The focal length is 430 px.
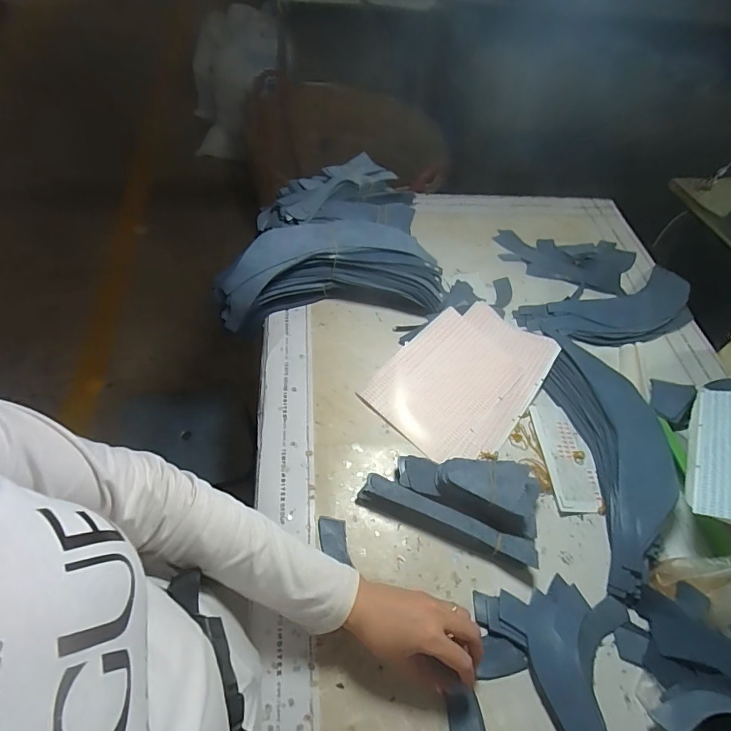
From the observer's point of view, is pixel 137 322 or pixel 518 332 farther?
pixel 137 322

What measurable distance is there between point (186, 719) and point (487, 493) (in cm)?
33.5

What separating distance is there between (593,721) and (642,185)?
189.4 centimetres

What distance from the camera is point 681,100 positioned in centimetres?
155.1

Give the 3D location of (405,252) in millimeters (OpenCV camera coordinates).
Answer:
(59, -166, 629)

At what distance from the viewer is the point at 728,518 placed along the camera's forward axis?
0.44m

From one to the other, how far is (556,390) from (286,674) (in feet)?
1.57

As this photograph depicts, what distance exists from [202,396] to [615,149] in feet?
5.65

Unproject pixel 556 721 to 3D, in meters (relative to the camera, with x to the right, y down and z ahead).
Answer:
(0.181, 0.336, 0.404)

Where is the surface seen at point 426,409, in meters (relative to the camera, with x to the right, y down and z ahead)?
(0.083, 0.060, 0.585)

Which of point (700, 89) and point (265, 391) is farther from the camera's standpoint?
point (700, 89)

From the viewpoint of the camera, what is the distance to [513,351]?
0.65 m

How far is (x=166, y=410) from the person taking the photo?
92.2 cm

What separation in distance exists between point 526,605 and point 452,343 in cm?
34.0

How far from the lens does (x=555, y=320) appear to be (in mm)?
692

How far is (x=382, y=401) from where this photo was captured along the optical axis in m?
0.59

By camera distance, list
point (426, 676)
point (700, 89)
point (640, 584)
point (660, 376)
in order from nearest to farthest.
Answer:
point (426, 676), point (640, 584), point (660, 376), point (700, 89)

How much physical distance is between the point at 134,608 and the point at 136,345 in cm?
191.7

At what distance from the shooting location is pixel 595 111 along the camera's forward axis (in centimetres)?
160.1

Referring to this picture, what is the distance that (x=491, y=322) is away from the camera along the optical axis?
0.67 metres

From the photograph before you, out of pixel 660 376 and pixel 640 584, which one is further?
pixel 660 376

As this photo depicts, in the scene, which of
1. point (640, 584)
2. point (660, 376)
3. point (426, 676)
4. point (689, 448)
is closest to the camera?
point (426, 676)

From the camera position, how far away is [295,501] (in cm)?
50.7
